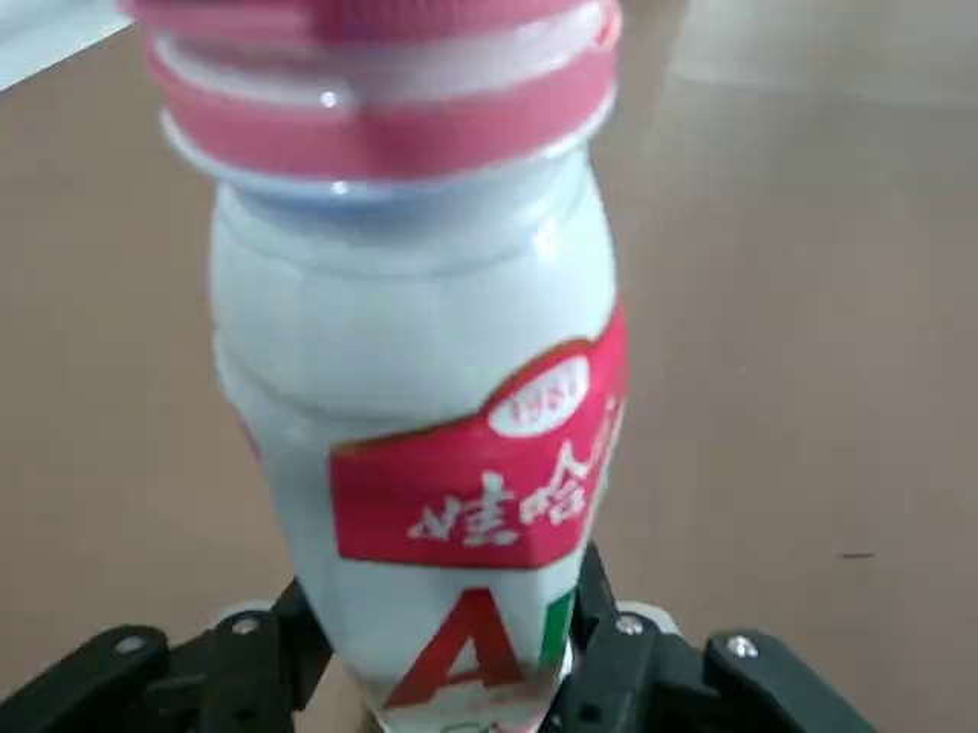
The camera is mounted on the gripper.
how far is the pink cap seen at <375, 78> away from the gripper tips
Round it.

0.13 metres

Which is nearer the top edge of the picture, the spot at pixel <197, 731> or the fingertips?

the fingertips

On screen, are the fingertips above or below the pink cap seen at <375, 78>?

below

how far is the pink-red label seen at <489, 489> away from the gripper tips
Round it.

0.10 metres

